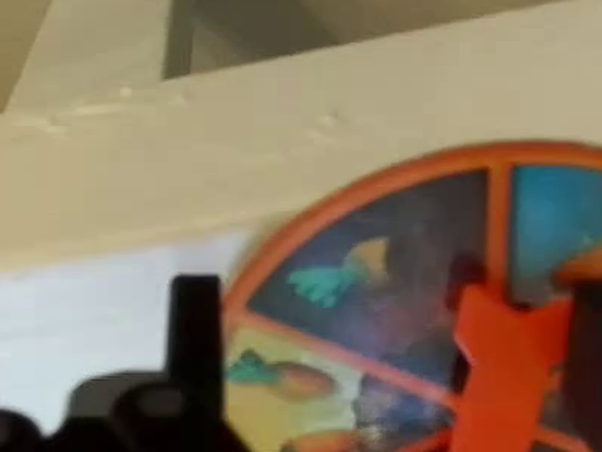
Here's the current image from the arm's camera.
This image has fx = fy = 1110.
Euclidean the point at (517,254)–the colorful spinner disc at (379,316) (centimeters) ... 2.3
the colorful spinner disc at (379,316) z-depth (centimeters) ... 17.7
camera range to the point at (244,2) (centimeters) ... 55.4
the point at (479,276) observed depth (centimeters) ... 17.5
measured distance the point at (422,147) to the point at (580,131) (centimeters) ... 2.3
